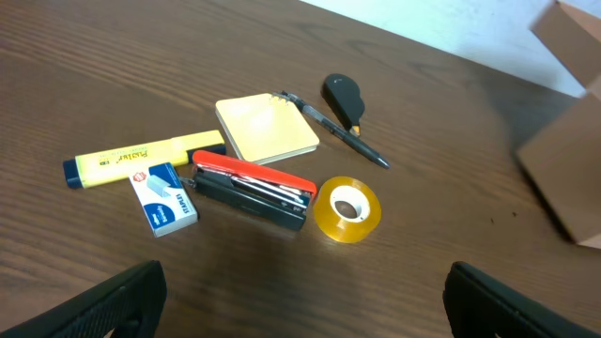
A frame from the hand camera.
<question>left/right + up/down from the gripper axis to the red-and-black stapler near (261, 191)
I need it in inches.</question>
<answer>left 1 in; down 2 in</answer>
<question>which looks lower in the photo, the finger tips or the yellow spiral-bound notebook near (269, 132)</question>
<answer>the finger tips</answer>
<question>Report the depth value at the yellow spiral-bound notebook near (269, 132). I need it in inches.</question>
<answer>approximately 12 in</answer>
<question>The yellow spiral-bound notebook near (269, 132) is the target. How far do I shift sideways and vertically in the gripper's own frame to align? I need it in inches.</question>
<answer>left 1 in; down 1 in</answer>
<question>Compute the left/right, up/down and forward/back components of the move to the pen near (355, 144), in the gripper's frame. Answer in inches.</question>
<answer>right 2 in; down 2 in; forward 9 in</answer>
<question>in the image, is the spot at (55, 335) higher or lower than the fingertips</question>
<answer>lower</answer>
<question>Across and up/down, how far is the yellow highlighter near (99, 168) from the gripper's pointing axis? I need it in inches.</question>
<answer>left 6 in; down 1 in</answer>
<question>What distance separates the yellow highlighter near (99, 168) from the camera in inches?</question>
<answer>approximately 9 in</answer>
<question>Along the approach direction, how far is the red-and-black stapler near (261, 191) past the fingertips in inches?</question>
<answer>approximately 5 in</answer>
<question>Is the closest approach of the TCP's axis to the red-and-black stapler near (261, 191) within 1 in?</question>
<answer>no</answer>
